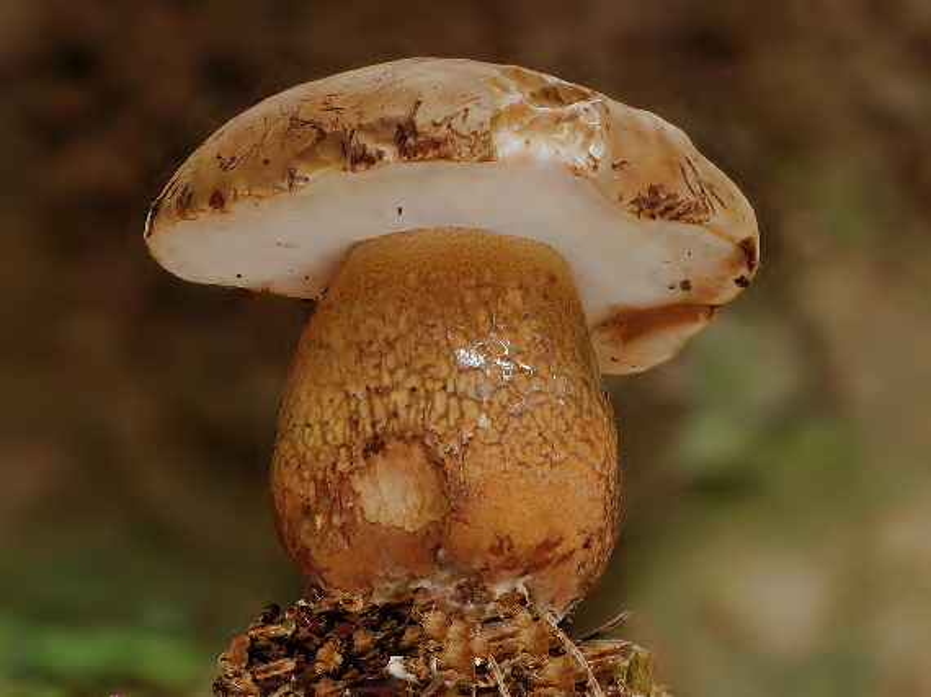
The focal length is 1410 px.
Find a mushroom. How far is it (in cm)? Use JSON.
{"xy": [459, 309], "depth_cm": 18.9}
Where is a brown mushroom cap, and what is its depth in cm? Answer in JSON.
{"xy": [469, 182], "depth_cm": 18.0}
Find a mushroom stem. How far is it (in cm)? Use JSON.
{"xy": [448, 425], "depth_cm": 18.3}
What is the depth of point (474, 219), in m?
0.192
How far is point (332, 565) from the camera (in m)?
0.185
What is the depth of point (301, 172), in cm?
17.2
